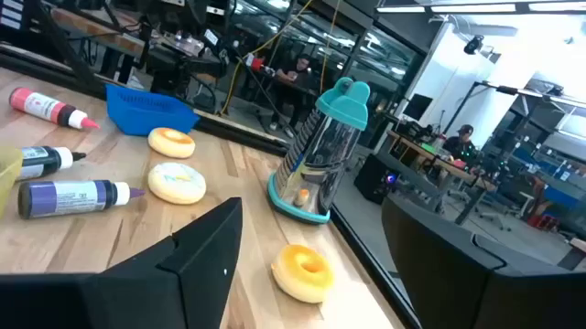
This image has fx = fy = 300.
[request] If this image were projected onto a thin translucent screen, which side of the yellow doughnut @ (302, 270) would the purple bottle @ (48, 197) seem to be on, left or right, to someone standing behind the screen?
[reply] right
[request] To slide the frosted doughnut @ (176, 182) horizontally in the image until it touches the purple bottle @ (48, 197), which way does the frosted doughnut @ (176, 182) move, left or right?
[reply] left
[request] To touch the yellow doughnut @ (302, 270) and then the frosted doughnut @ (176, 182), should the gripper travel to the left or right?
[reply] left
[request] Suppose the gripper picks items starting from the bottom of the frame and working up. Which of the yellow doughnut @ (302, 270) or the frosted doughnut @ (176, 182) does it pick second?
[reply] the frosted doughnut
